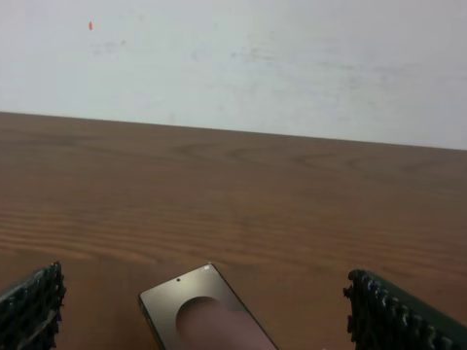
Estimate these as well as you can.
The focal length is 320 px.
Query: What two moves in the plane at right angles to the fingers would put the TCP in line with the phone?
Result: 0.014m left, 0.155m down.
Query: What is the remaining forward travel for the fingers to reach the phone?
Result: Approx. 0.119m.
